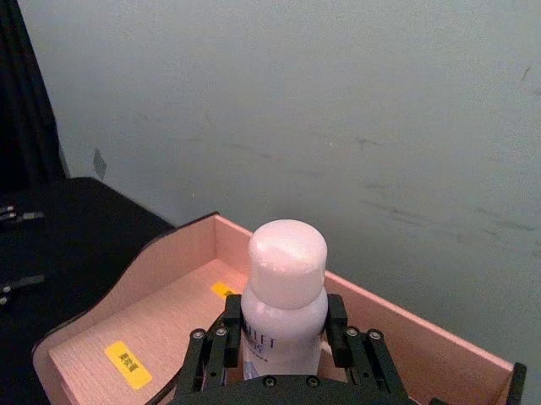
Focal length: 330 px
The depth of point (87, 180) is 773 millimeters.
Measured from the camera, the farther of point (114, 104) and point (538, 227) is point (114, 104).
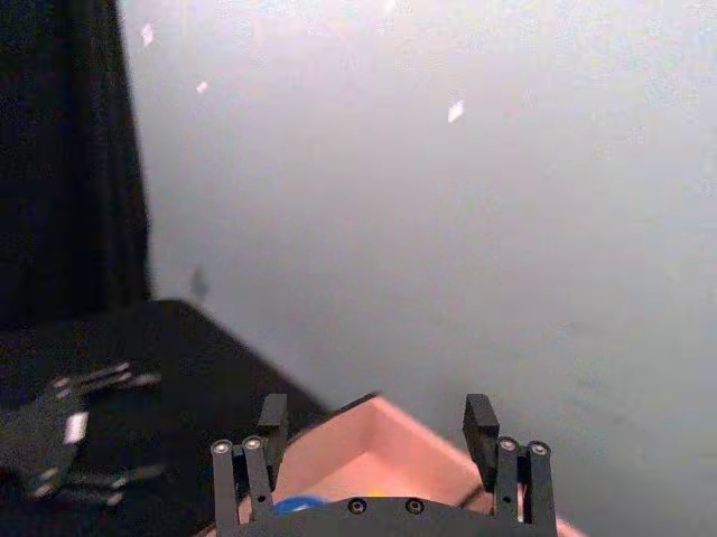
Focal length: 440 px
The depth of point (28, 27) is 728 millimeters.
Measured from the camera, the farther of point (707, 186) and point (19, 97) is point (19, 97).
